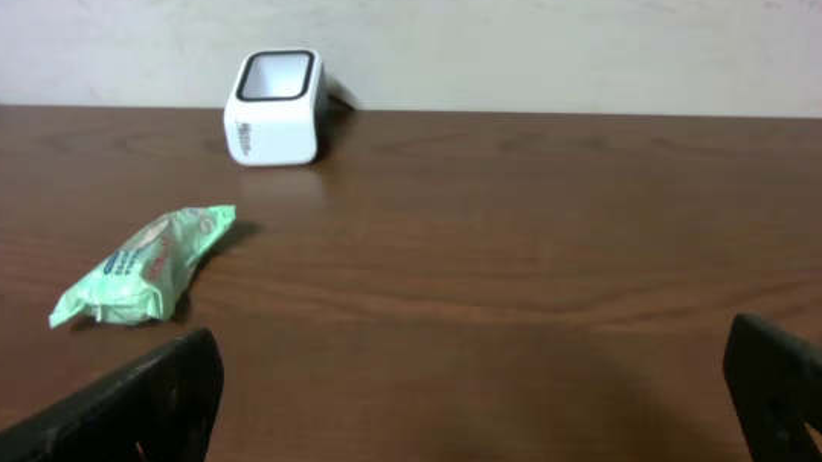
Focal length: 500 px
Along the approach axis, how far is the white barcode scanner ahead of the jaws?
387 mm.
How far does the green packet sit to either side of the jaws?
Left: 209 mm.
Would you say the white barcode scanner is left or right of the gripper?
Left.
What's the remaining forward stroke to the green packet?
175 mm.
